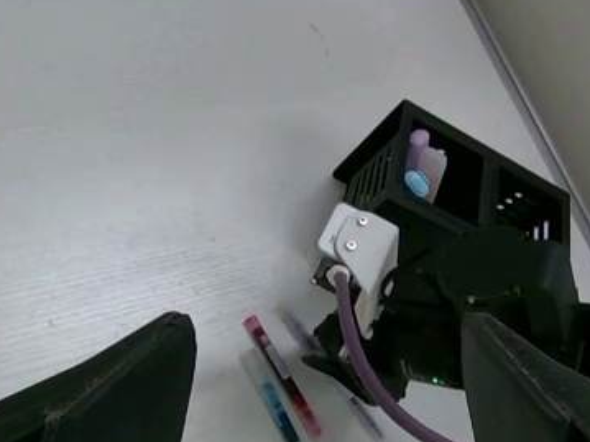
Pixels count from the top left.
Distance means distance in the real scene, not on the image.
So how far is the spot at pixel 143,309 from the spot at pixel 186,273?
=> Somewhere around 0.046 metres.
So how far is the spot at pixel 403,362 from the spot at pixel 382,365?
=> Somewhere around 0.015 metres.
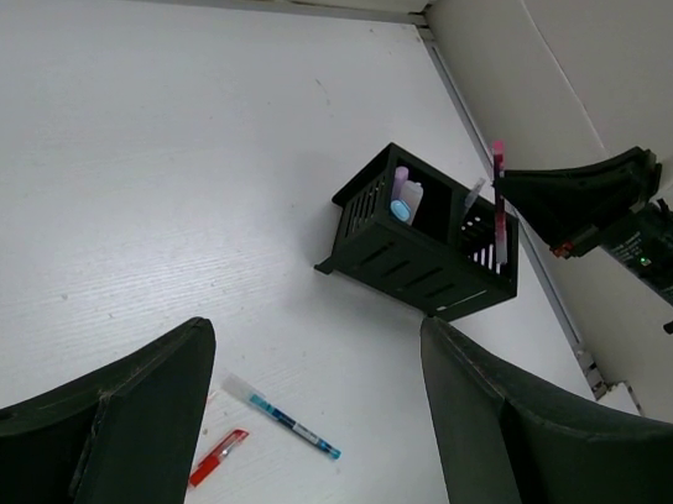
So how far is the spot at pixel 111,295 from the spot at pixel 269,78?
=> Somewhere around 0.350 metres.
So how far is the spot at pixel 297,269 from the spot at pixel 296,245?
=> Somewhere around 0.031 metres.
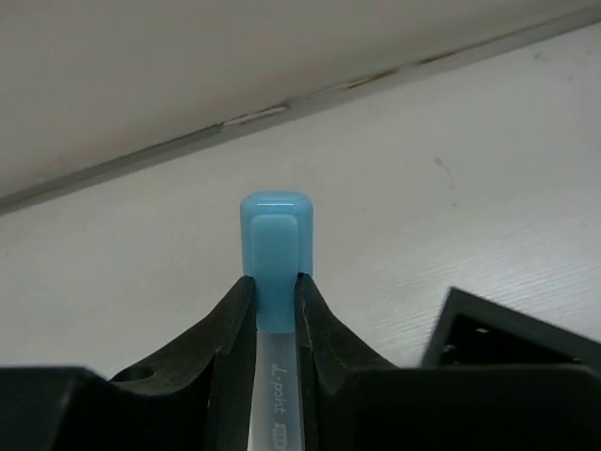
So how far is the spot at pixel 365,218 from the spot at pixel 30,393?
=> Somewhere around 0.466 metres.
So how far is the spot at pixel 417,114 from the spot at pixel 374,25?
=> Somewhere around 0.112 metres.
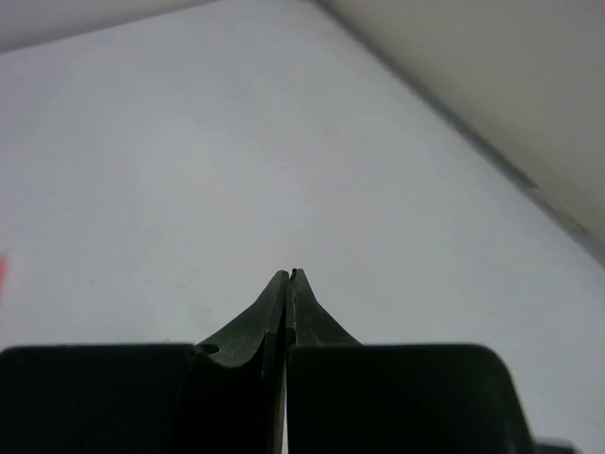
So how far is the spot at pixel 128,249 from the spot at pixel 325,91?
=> Somewhere around 0.359 metres.
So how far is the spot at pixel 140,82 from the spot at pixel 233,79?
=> Somewhere around 0.134 metres.
